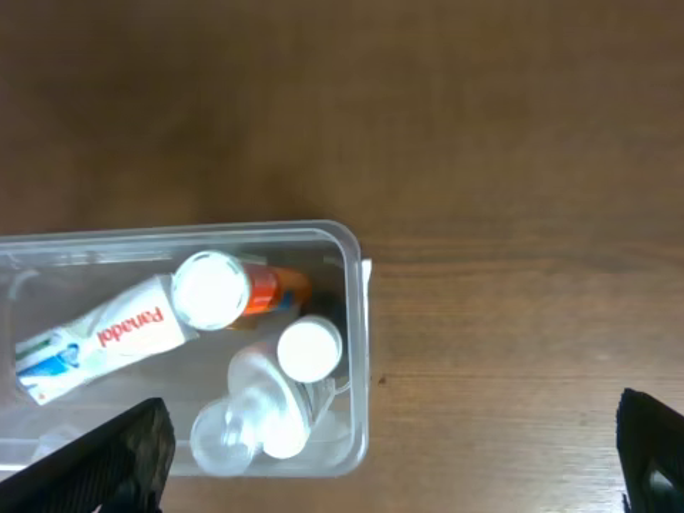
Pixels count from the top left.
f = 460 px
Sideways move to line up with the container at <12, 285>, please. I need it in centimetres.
left 30.1
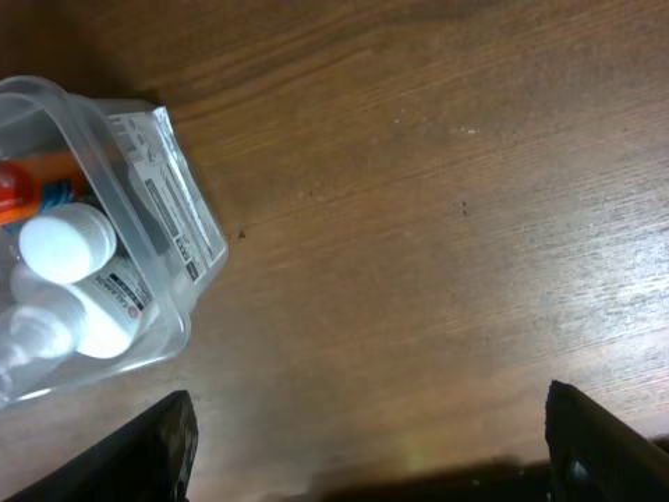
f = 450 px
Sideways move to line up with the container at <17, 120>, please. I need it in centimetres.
left 15.6
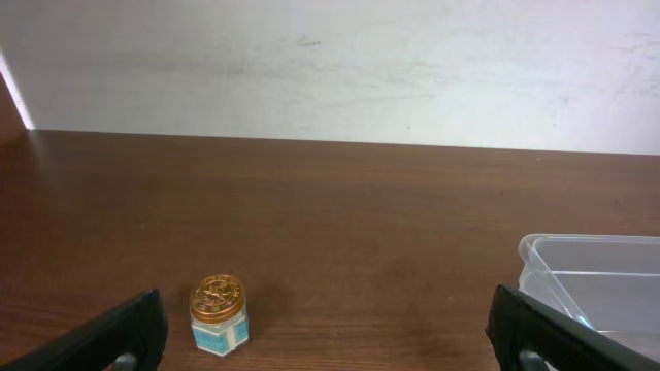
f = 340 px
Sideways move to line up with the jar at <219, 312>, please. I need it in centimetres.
left 7.7
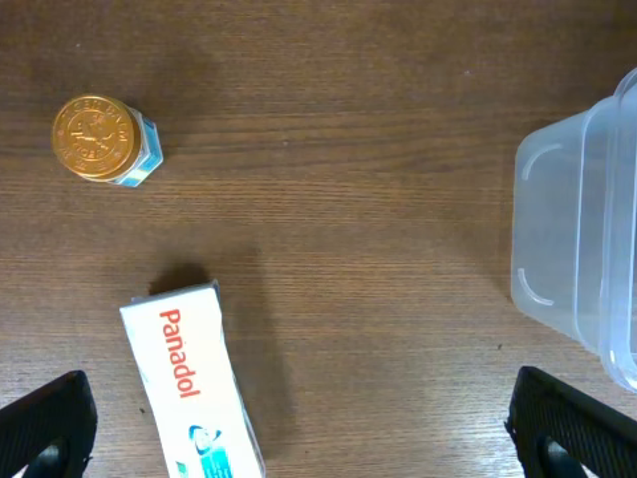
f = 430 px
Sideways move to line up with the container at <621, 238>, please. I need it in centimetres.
right 12.4
